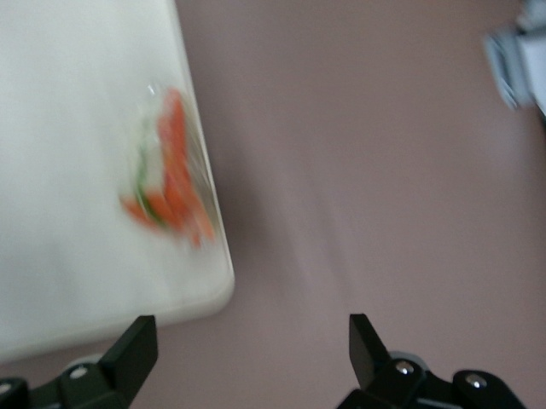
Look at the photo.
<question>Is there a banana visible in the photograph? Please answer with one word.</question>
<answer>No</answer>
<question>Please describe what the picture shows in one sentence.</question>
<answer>A blurred orange and green item, apparently in clear wrapping, lies on a white board or tray resting on a pinkish-brown surface, with black gripper parts along the lower edge and a grey and white object at the upper right.</answer>
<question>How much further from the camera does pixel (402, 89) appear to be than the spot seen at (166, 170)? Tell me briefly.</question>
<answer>By about 5.9 cm.</answer>
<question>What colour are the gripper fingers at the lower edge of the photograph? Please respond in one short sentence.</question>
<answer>The gripper fingers are black.</answer>
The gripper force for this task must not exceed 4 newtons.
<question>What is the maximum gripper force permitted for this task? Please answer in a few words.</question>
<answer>4 newtons</answer>
